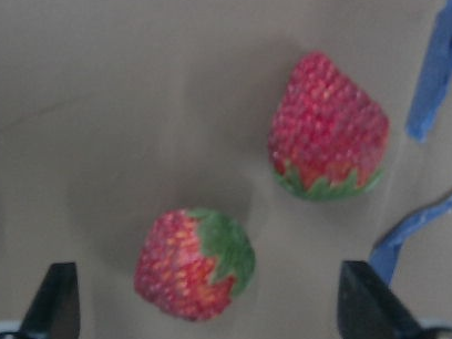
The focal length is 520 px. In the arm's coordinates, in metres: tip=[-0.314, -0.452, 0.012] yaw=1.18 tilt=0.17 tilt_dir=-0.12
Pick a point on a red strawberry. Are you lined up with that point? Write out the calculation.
Red strawberry: at (197, 259)
Going straight down, the gripper lands at: (208, 284)
Gap right in the image: about -0.004 m
Gap up in the image: about 0.018 m
Image right, in the arm's axes = (cos(yaw), sin(yaw)) = (cos(1.18), sin(1.18)) = (0.381, 0.925)
Image up, in the arm's axes = (-sin(yaw), cos(yaw)) = (-0.925, 0.381)
Move = gap right * image right + gap up * image up = -0.004 * (0.381, 0.925) + 0.018 * (-0.925, 0.381) = (-0.018, 0.003) m
New position = tip + move = (-0.314, -0.452) + (-0.018, 0.003) = (-0.332, -0.449) m
Distance to move = sqrt((-0.018)^2 + 0.003^2) = 0.018 m
Lined up (within 0.02 m)? 0.018 < 0.02, so yes
